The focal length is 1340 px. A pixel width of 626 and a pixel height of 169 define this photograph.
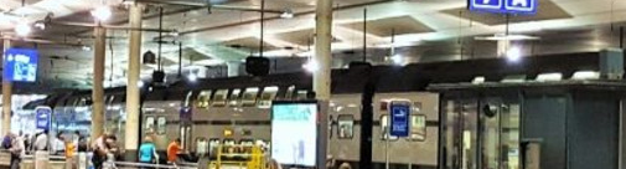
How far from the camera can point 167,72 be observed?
66.7m

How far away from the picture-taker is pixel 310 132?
28208 millimetres

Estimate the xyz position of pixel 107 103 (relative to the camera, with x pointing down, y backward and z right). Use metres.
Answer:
(0.63, -43.83, -6.75)

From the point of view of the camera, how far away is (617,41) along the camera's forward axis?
39512 mm

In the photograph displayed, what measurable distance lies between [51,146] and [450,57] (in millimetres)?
14912

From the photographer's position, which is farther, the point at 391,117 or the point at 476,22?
the point at 476,22

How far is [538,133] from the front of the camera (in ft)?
51.4

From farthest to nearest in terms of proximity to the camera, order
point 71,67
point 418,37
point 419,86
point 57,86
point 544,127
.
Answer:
1. point 57,86
2. point 71,67
3. point 418,37
4. point 419,86
5. point 544,127

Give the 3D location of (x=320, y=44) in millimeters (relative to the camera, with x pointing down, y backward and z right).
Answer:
(-806, -26743, 148)

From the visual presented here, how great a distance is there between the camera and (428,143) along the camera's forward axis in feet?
84.3

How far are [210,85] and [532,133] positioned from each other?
21.5 meters

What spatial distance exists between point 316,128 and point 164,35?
21.5m

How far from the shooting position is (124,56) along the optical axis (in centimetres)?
5866

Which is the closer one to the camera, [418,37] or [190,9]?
[190,9]

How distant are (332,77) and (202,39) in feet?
61.8

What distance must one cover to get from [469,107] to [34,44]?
38.3 meters

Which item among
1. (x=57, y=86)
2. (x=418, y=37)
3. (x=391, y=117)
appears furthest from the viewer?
(x=57, y=86)

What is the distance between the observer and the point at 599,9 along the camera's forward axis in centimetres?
3330

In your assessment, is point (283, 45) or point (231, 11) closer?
point (231, 11)

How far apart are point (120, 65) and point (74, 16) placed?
19035 mm

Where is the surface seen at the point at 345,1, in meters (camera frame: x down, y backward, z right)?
(-2.18, -35.36, 0.85)

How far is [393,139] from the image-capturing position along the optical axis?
2704 centimetres

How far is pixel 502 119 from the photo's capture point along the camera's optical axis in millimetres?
16251
